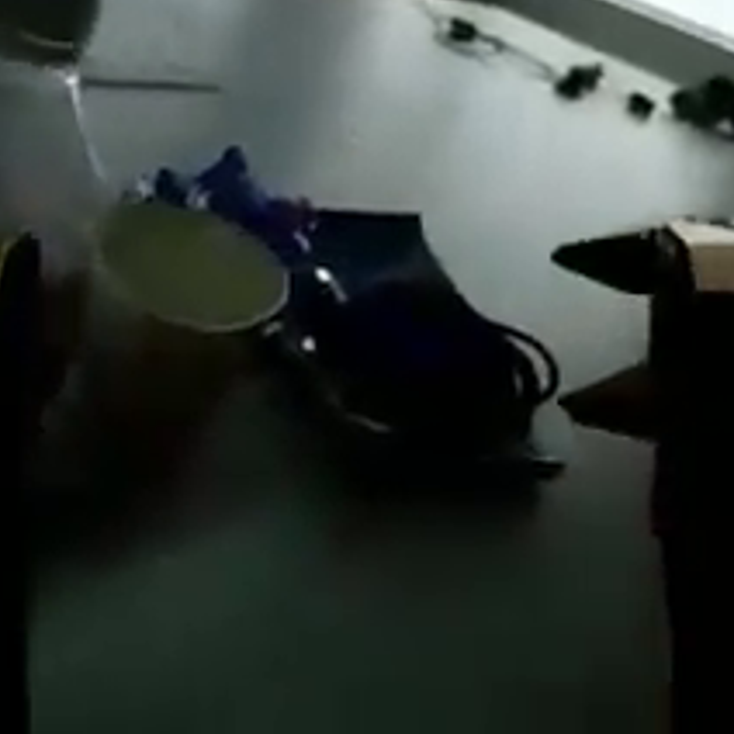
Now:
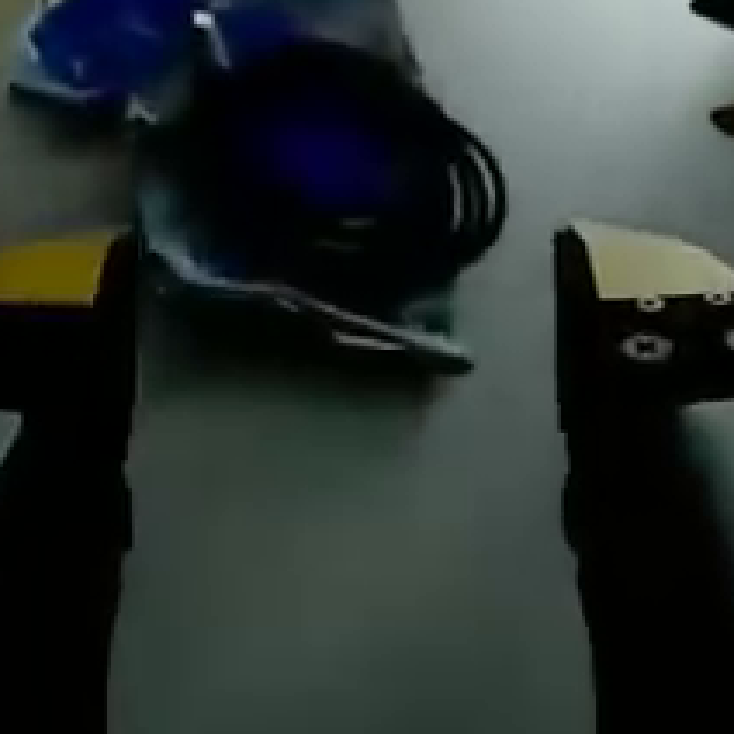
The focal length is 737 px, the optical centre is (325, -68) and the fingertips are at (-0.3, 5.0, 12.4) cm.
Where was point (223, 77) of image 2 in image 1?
[344, 310]
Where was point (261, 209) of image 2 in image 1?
[402, 390]
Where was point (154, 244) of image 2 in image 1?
[346, 416]
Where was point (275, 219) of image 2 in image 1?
[412, 396]
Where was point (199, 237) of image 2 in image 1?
[370, 410]
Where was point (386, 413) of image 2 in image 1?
[503, 515]
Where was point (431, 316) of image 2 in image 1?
[521, 448]
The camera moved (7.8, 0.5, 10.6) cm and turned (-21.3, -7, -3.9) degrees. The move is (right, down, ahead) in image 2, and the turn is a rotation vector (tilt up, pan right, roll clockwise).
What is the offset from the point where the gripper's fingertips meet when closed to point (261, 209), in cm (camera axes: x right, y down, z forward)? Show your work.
Same point in image 1: (402, 390)
Lens distortion: significant, but it mostly cancels in the depth
With the camera's turn undone = (402, 390) rotated by (21.3, 7, 3.9) degrees = (459, 80)
Disparity in x = 459 - 261 = 198 px
Pixels from centre = 459 - 325 = 134 px
Depth = (focal length * move right - pixels from centre * move ahead) / disparity = (737 * 7.8 - 134 * 10.6) / 198 = (5748.6 - 1420.4) / 198 = 4328.2 / 198 = 21.9 cm
Right of the camera ≈ -2.0 cm
Down from the camera ≈ 8.7 cm
Offset = (right, down, depth) - fingertips = (-2.0, 8.7, 21.9) - (-0.3, 5.0, 12.4) = (-1.7, 3.7, 9.5) cm
Between the fingers? no
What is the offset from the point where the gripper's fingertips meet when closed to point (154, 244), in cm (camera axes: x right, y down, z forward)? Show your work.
Same point in image 1: (346, 416)
Lens distortion: significant, but it mostly cancels in the depth
With the camera's turn undone = (346, 416) rotated by (21.3, 7, 3.9) degrees = (408, 94)
Disparity in x = 408 - 154 = 254 px
Pixels from centre = 408 - 325 = 83 px
Depth = (focal length * move right - pixels from centre * move ahead) / disparity = (737 * 7.8 - 83 * 10.6) / 254 = (5748.6 - 879.8) / 254 = 4868.8 / 254 = 19.2 cm
Right of the camera ≈ -4.9 cm
Down from the camera ≈ 8.9 cm
Offset = (right, down, depth) - fingertips = (-4.9, 8.9, 19.2) - (-0.3, 5.0, 12.4) = (-4.6, 3.9, 6.8) cm
Between the fingers? no
